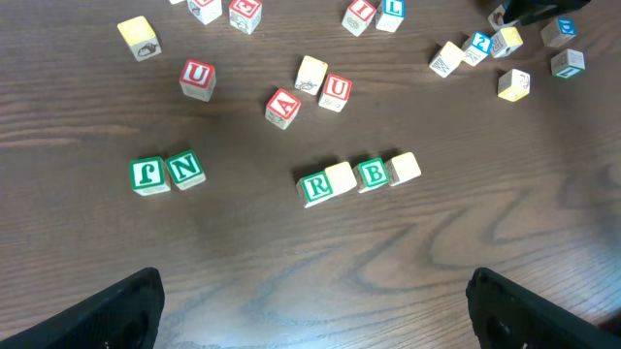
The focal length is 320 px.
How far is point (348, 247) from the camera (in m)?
0.362
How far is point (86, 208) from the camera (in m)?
0.316
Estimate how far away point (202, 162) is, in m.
0.352
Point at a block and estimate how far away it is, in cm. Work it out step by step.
Position in the image: (281, 107)
Opposite edges: (271, 122), (292, 94)
Span in pixels = √((292 - 271)² + (122 - 94)²) = 35 px
Real span ≈ 4.0 cm
Depth = focal length × real span / span in pixels = 320 × 4.0 / 35 = 36.6 cm
